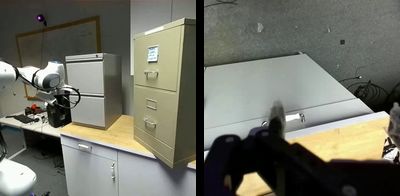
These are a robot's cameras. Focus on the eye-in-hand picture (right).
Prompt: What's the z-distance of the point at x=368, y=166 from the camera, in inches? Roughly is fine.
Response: 4

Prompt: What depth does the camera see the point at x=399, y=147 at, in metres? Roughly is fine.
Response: 0.15

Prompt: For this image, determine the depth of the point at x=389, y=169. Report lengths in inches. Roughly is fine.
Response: 4

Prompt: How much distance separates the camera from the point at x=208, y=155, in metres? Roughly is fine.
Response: 0.09

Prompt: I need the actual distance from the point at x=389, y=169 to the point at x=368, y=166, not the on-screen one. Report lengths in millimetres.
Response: 9

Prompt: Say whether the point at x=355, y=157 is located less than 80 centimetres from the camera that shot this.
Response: yes

